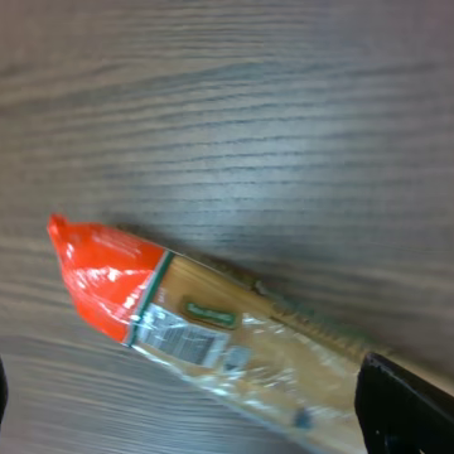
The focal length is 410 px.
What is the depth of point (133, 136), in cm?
27.1
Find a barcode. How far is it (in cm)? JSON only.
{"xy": [192, 342], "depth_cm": 21.1}
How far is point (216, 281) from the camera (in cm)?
21.7
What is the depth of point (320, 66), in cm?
24.9
